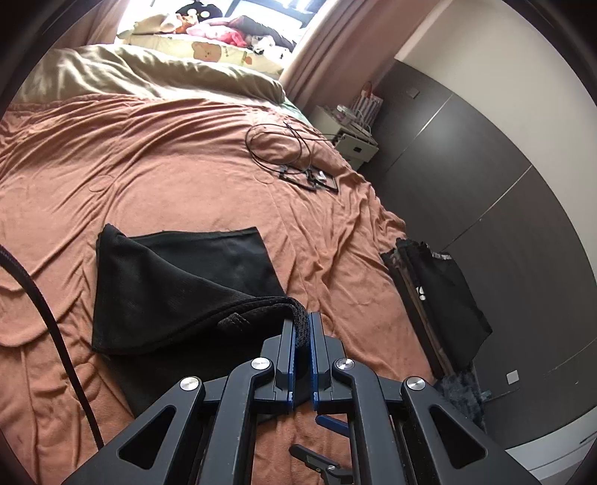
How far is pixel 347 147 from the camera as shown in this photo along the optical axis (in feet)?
4.529

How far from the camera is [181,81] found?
2.023 feet

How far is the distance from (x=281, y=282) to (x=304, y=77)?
145.5cm

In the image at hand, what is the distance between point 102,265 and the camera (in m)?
0.172

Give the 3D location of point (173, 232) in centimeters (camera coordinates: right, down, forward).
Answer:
(-19.9, -4.1, 32.2)

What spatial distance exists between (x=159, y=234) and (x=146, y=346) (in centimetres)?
20.3

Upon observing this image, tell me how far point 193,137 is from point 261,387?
599 millimetres

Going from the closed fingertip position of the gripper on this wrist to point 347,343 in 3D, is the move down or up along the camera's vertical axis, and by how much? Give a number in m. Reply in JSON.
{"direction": "down", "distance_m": 0.108}

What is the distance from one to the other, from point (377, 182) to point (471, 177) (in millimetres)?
720

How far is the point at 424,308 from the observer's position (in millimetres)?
457

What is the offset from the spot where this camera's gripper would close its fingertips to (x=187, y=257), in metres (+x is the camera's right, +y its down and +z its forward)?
(-0.169, -0.035, 0.186)

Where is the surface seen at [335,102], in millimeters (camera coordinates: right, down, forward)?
(262, -1152, 1403)

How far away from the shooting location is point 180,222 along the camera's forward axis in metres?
0.353

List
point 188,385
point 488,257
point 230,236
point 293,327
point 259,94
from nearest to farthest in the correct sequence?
1. point 188,385
2. point 293,327
3. point 230,236
4. point 259,94
5. point 488,257

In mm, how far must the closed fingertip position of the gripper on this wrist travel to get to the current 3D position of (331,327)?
255

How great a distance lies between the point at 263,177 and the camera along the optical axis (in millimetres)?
539

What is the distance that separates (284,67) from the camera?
1.131m

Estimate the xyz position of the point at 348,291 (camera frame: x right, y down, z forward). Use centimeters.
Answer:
(9.5, 6.4, 43.8)

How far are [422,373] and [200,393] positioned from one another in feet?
1.673

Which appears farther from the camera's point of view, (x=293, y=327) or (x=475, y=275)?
(x=475, y=275)

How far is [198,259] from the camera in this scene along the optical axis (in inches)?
12.80

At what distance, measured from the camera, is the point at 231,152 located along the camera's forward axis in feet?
1.730

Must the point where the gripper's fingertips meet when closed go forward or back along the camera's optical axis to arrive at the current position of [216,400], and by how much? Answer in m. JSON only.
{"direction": "back", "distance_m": 0.070}

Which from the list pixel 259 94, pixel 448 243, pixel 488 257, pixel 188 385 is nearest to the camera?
pixel 188 385

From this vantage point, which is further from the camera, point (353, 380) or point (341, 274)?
point (341, 274)

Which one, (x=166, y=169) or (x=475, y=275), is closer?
(x=166, y=169)

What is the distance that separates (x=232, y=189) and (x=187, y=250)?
0.653 feet
